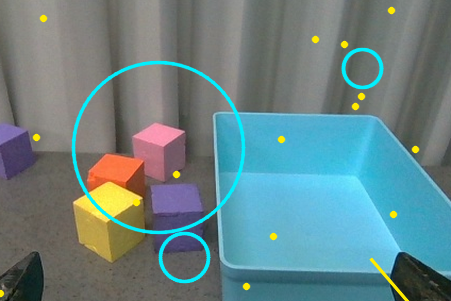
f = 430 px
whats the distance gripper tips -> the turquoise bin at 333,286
0.292 meters.

